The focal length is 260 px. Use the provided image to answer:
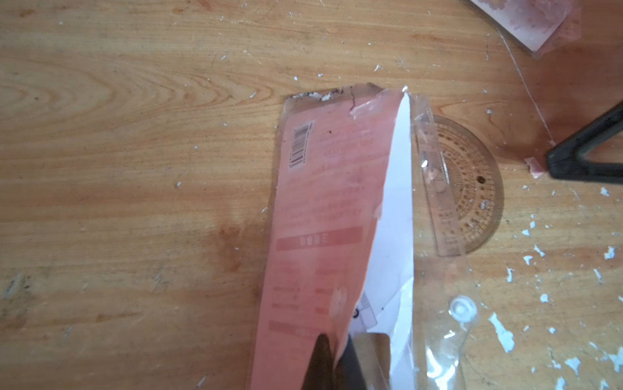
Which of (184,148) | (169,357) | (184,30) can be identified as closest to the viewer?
(169,357)

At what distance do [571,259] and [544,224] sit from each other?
0.026 metres

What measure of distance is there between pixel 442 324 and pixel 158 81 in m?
0.231

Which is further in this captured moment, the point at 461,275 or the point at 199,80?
the point at 199,80

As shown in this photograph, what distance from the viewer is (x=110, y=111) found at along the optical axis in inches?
6.92

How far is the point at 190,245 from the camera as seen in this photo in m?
0.150

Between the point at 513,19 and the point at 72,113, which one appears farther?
the point at 513,19

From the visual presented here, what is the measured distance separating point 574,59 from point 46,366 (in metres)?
0.418

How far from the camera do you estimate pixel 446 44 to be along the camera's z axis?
213mm

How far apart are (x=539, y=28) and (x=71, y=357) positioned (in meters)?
0.393

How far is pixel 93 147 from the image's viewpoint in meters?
0.167

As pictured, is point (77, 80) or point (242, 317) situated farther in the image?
point (77, 80)

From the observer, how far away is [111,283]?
0.143 meters

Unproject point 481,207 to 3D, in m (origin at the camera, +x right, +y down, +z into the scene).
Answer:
(0.116, 0.008, 0.165)

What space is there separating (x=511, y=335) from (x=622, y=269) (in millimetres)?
98

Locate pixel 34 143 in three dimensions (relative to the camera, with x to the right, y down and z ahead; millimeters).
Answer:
(-161, -28, 167)

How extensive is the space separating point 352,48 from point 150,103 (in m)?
0.149

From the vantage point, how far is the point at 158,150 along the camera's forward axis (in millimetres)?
168

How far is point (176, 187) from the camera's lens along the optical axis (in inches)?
6.34

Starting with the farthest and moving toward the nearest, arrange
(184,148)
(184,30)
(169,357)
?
(184,30) → (184,148) → (169,357)

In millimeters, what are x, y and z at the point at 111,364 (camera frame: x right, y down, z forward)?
(-95, 76, 131)

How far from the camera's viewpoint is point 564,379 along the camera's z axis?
13.3 centimetres

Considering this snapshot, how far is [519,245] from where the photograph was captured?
0.158m
